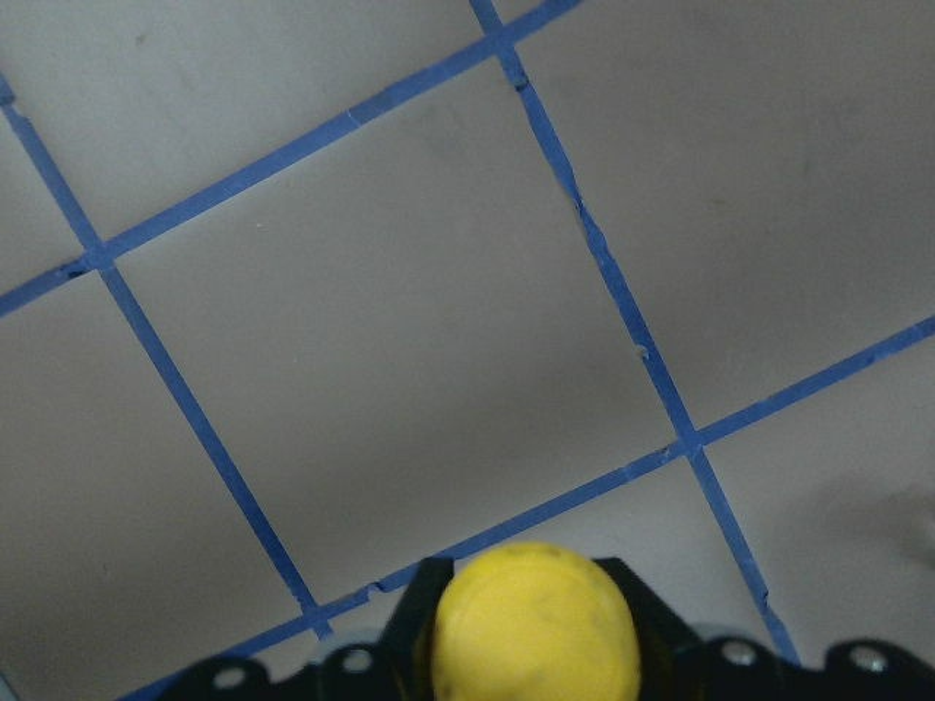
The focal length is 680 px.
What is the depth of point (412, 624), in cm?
12.5
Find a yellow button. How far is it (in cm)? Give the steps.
Pixel: (533, 621)
Edges: (436, 622), (631, 622)
Apparent size = 631 - 436 = 195 px
Actual size ≈ 3.7 cm
Distance = focal length · actual size / apparent size = 680 · 3.7 / 195 = 12.9 cm
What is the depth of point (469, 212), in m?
0.360
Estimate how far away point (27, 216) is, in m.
0.361
